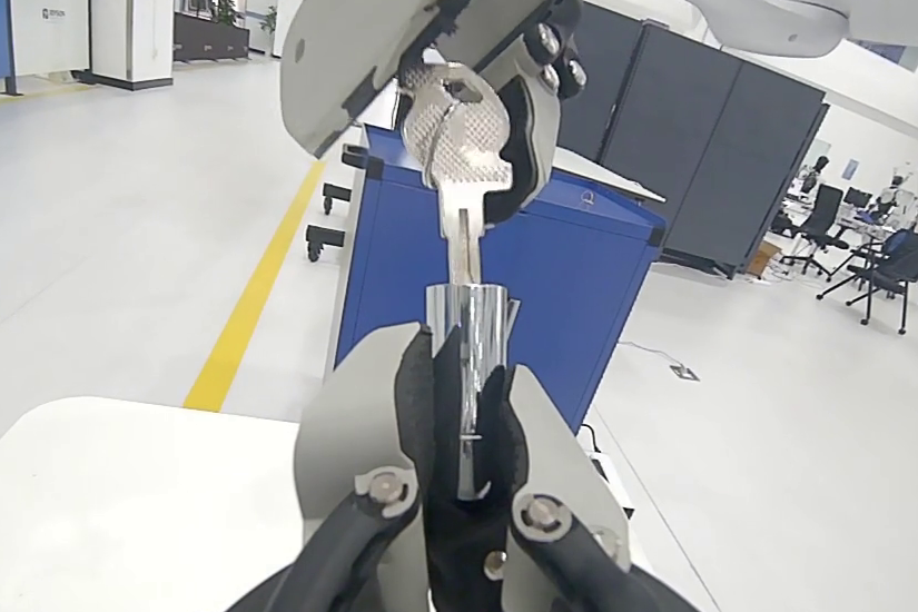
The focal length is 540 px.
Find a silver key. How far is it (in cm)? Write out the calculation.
Pixel: (455, 129)
Edge pixels: (451, 64), (466, 281)
Size in the image = sqrt((466 - 451)^2 + (281 - 64)^2) = 218 px
Physical size: about 5.2 cm
Distance = focal length * physical size / size in the image = 540 * 5.2 / 218 = 12.9 cm
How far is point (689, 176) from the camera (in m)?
3.935
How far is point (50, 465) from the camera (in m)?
0.439
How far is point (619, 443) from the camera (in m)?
1.891
